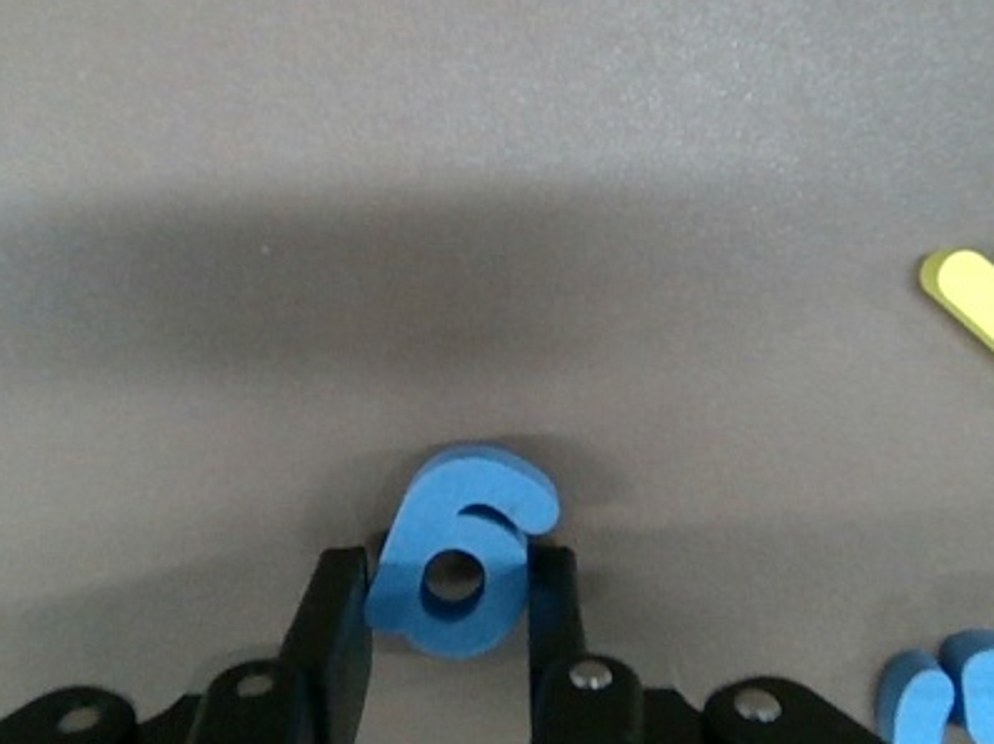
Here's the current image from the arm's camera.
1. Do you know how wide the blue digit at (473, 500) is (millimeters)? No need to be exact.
~21 millimetres
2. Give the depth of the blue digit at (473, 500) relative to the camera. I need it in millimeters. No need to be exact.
~147 millimetres
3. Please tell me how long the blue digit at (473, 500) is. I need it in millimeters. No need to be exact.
~32 millimetres
